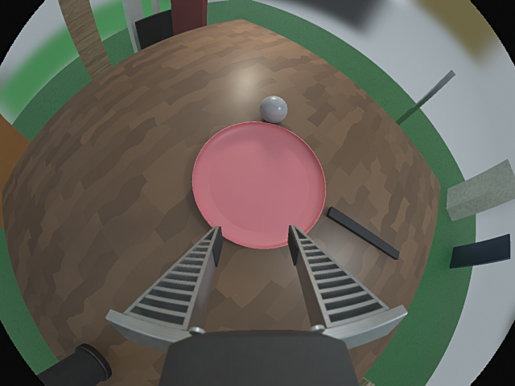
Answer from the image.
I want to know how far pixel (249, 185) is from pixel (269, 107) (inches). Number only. 6.0
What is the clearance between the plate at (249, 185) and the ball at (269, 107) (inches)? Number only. 0.2
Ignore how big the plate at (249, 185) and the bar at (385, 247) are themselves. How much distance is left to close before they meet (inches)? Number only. 0.8
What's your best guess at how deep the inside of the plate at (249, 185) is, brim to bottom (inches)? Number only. 0.7
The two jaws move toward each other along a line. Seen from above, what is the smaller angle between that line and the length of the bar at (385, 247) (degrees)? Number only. 30
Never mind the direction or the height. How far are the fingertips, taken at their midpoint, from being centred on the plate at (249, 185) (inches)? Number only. 4.4
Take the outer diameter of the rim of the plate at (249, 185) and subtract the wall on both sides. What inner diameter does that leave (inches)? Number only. 9.0
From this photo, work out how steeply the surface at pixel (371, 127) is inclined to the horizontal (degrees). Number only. 0
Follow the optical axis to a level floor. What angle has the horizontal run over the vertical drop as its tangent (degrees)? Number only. 21
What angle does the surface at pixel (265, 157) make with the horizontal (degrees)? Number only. 0
